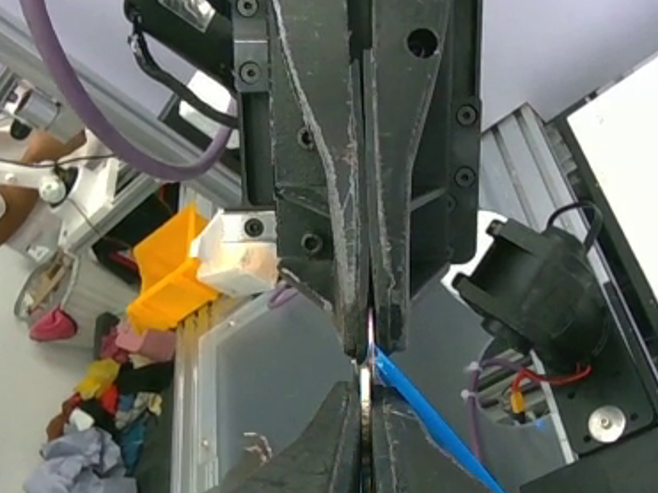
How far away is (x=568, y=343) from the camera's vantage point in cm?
50.5

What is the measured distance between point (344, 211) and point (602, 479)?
44.2 centimetres

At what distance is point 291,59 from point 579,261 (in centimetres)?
35.5

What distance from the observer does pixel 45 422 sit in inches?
97.66

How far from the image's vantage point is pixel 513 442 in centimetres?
56.7

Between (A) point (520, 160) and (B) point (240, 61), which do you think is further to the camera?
(A) point (520, 160)

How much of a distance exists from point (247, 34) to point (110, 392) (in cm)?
247.9

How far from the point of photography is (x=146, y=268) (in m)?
1.073

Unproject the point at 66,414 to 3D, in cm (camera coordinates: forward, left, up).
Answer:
(245.5, 91.4, -58.8)

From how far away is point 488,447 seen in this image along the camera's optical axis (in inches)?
22.86

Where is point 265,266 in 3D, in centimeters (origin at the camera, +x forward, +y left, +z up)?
(90.6, 8.1, -2.8)

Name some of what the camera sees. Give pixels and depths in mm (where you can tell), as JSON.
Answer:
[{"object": "thin flat silver key", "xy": [364, 389], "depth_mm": 130}, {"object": "deep-blue tag", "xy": [431, 426]}]

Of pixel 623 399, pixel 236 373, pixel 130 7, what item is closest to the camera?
pixel 130 7

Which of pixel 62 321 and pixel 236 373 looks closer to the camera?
pixel 236 373

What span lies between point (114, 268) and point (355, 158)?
271.5 cm

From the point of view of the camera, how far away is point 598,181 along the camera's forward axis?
0.644 metres

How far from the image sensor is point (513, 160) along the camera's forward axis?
731mm

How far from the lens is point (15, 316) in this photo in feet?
8.771
